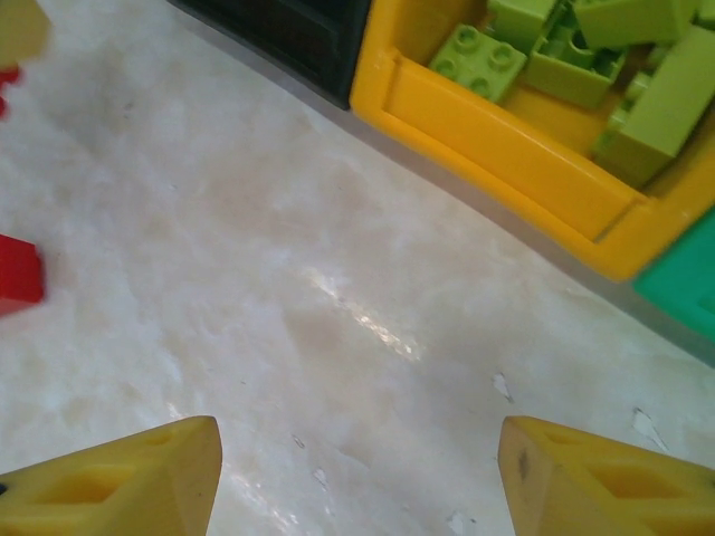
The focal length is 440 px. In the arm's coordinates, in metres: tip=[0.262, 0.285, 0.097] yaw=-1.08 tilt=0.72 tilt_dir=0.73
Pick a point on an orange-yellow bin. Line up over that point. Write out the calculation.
Orange-yellow bin: pixel (522, 150)
Going straight down, the gripper lands at: (404, 411)
Offset right in the image ≈ 0.047 m
Offset up in the image ≈ 0.087 m
Image right, in the arm's axes = (cos(yaw), sin(yaw)) = (cos(-1.08), sin(-1.08)) = (0.471, -0.882)
Image up, in the arm's axes = (-sin(yaw), cos(yaw)) = (0.882, 0.471)
Move = offset right × image right + offset up × image up = 0.047 × (0.471, -0.882) + 0.087 × (0.882, 0.471) = (0.099, 0.000) m
New position = tip + move = (0.262, 0.285) + (0.099, 0.000) = (0.361, 0.285) m
Distance to move = √(0.099² + 0.000²) = 0.099 m
Already lined up (within 0.02 m)? 0.099 ≥ 0.02, so no
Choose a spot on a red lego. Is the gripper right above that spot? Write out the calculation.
Red lego: pixel (20, 262)
Going straight down, the gripper lands at: (404, 411)
Offset right in the image ≈ -0.184 m
Offset up in the image ≈ 0.069 m
Image right, in the arm's axes = (cos(yaw), sin(yaw)) = (cos(-1.08), sin(-1.08)) = (0.471, -0.882)
Image up, in the arm's axes = (-sin(yaw), cos(yaw)) = (0.882, 0.471)
Move = offset right × image right + offset up × image up = -0.184 × (0.471, -0.882) + 0.069 × (0.882, 0.471) = (-0.026, 0.195) m
New position = tip + move = (0.262, 0.285) + (-0.026, 0.195) = (0.236, 0.480) m
Distance to move = √((-0.026)² + 0.195²) = 0.197 m
Lined up (within 0.02 m)? 0.197 ≥ 0.02, so no
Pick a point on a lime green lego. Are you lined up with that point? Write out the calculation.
Lime green lego: pixel (611, 22)
Going straight down, the gripper lands at: (404, 411)
Offset right in the image ≈ 0.082 m
Offset up in the image ≈ 0.134 m
Image right, in the arm's axes = (cos(yaw), sin(yaw)) = (cos(-1.08), sin(-1.08)) = (0.471, -0.882)
Image up, in the arm's axes = (-sin(yaw), cos(yaw)) = (0.882, 0.471)
Move = offset right × image right + offset up × image up = 0.082 × (0.471, -0.882) + 0.134 × (0.882, 0.471) = (0.157, -0.009) m
New position = tip + move = (0.262, 0.285) + (0.157, -0.009) = (0.419, 0.276) m
Distance to move = √(0.157² + (-0.009)²) = 0.157 m
Lined up (within 0.02 m)? 0.157 ≥ 0.02, so no
